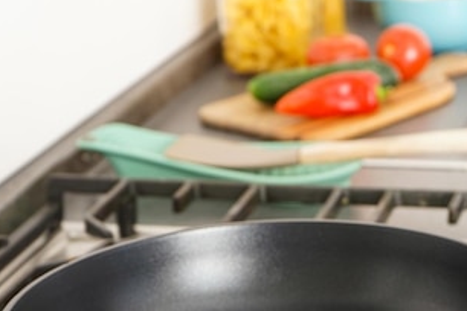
the teal bowl @ (441,12) z-depth = 7.4 ft.
distance camera to the red bell pepper @ (334,95) = 6.6 ft.
point (28,174) observed depth = 6.0 ft.
depth to point (196,247) = 4.8 ft.
estimated depth of point (363,299) = 4.9 ft.
sensor-to-fresh vegetable @ (302,75) distance = 6.7 ft.
depth of the wooden cutting board @ (350,125) = 6.5 ft.
point (64,302) depth value = 4.6 ft.
